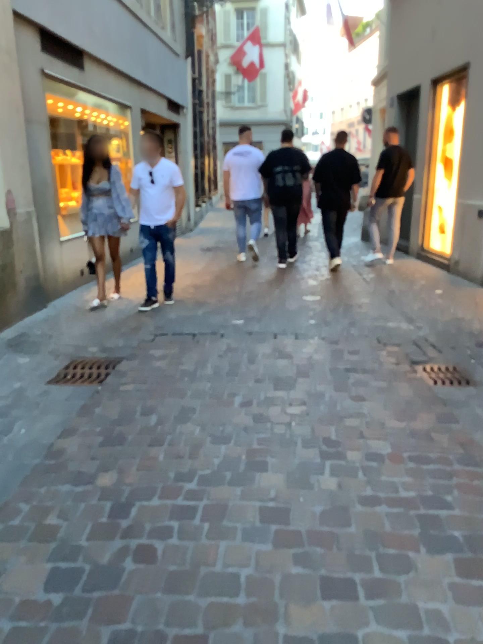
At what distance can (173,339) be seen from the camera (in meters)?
4.12

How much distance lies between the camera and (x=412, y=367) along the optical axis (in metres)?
3.52

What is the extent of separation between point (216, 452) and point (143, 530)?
593 millimetres

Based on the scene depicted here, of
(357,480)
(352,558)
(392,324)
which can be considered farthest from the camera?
(392,324)

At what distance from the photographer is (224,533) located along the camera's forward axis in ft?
6.08

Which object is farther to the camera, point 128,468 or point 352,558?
point 128,468

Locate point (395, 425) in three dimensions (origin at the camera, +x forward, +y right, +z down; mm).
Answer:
(2680, 785, 560)

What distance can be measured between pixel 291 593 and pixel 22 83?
4.58m

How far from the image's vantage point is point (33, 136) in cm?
477

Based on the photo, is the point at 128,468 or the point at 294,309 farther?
the point at 294,309

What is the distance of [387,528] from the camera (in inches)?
73.8

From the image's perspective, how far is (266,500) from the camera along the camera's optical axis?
2037 millimetres

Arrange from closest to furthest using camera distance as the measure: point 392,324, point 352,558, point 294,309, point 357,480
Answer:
point 352,558 < point 357,480 < point 392,324 < point 294,309

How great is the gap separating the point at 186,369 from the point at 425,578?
2.12 meters

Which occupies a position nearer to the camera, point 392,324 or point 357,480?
point 357,480

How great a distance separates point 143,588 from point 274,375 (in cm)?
187

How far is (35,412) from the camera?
294 centimetres

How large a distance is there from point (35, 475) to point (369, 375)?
206 cm

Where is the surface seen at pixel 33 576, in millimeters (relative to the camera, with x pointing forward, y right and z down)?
(1689, -665, 836)

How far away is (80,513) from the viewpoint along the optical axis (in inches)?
79.1

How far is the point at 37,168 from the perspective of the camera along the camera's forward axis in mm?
4840

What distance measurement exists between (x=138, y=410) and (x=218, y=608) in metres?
1.50

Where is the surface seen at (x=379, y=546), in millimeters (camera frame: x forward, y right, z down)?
(1786, 472, 782)
